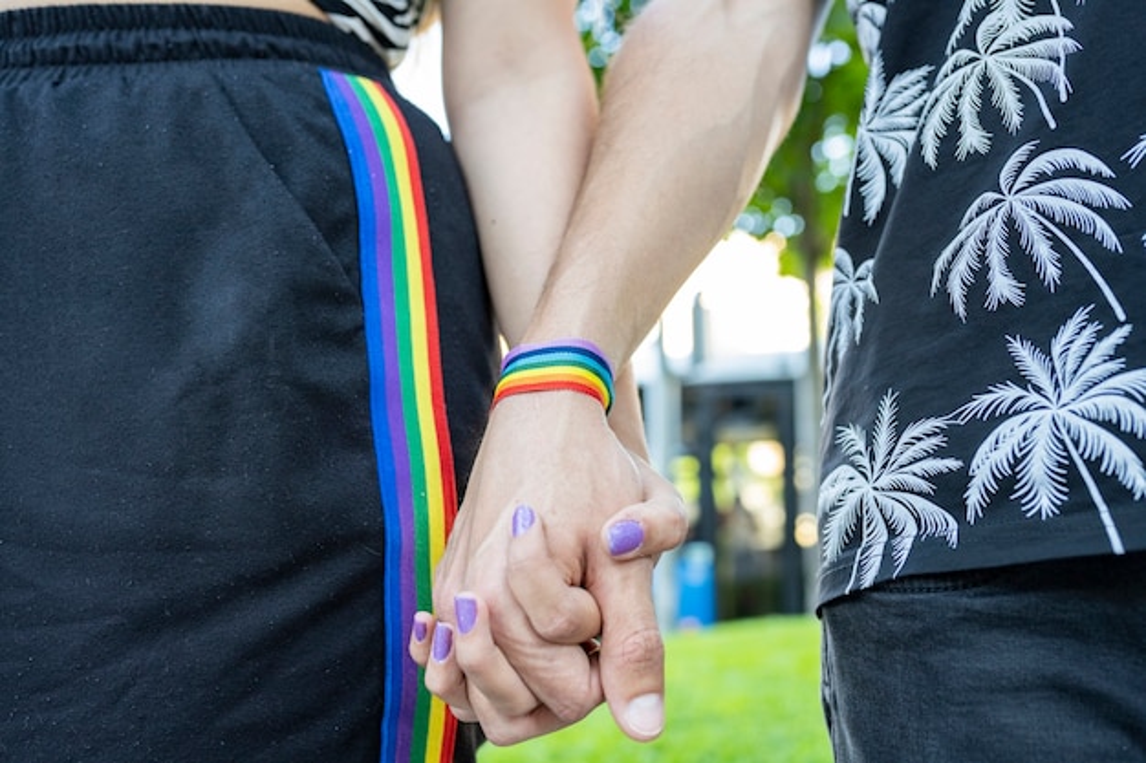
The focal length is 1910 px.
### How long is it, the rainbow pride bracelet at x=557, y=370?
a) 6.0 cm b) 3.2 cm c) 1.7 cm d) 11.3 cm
a

